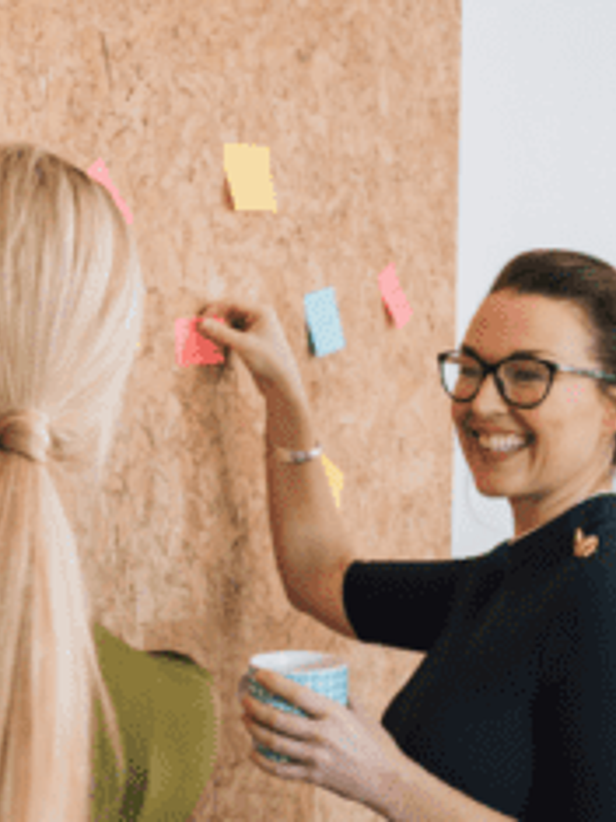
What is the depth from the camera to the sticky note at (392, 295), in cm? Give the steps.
Edge pixels: (382, 267), (405, 325)
Actual size parallel to the image plane ≈ 10.0 cm
Size in the image = √((405 − 382)² + (325 − 267)²) = 62 px
Focal length ≈ 1140 px
Depth = focal length × actual size ÷ size in the image = 1140 × 10.0 ÷ 62 = 183.9 cm
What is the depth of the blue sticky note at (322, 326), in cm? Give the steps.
Edge pixels: (316, 290), (330, 355)
Actual size parallel to the image plane ≈ 9.9 cm
Size in the image = √((330 − 316)² + (355 − 290)²) = 66 px
Depth = focal length × actual size ÷ size in the image = 1140 × 9.9 ÷ 66 = 171.0 cm
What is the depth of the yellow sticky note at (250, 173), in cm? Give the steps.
Edge pixels: (243, 143), (254, 211)
Actual size parallel to the image plane ≈ 9.6 cm
Size in the image = √((254 − 243)² + (211 − 143)²) = 69 px
Depth = focal length × actual size ÷ size in the image = 1140 × 9.6 ÷ 69 = 158.6 cm
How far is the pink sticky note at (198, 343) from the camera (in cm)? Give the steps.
Edge pixels: (174, 350), (224, 350)
Actual size parallel to the image plane ≈ 6.6 cm
Size in the image = 224 − 174 = 50 px
Depth = focal length × actual size ÷ size in the image = 1140 × 6.6 ÷ 50 = 150.5 cm
